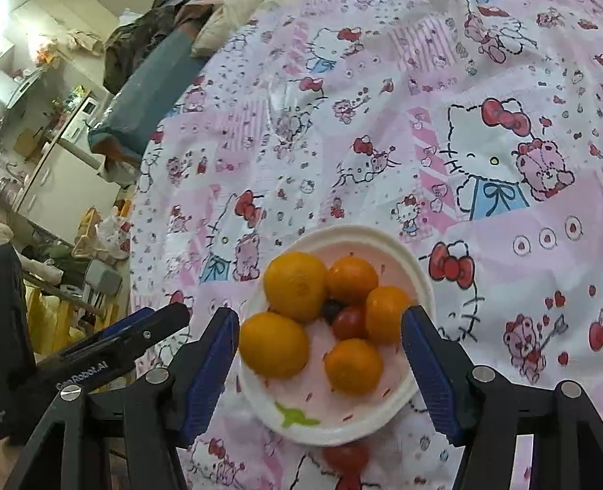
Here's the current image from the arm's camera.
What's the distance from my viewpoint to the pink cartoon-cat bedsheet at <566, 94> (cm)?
~19.7 cm
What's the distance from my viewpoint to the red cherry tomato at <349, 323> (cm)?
~25.1 cm
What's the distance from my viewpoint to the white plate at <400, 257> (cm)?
~25.3 cm
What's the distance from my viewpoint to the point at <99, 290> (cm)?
~168.6 cm
